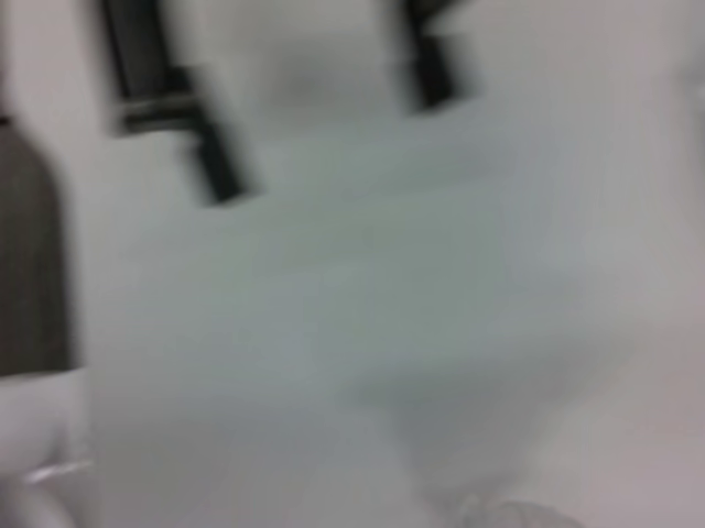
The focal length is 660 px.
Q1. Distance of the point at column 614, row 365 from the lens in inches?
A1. 9.9 inches

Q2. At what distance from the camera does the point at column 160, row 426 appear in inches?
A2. 10.1 inches

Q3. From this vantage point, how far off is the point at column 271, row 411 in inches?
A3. 10.1 inches

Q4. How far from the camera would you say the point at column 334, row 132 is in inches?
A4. 10.8 inches

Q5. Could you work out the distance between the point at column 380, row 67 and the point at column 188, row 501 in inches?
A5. 7.4 inches

